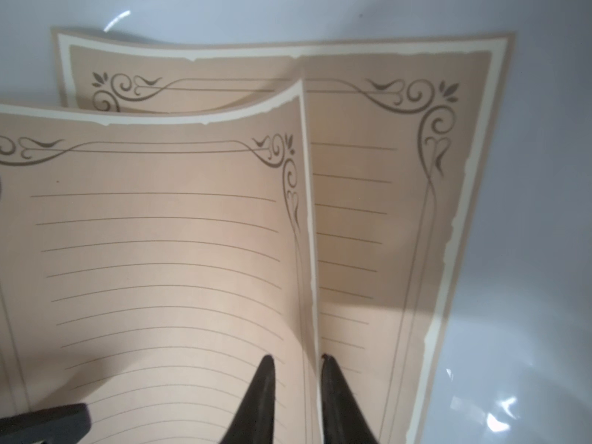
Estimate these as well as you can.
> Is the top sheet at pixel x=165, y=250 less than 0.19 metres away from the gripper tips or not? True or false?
true
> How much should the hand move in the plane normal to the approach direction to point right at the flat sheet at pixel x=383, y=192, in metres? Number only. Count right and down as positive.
0.034, -0.054
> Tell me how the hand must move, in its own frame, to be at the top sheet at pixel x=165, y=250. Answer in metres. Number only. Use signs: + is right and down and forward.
-0.066, -0.022, 0.042
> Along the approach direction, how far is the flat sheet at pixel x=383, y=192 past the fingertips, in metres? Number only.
0.032
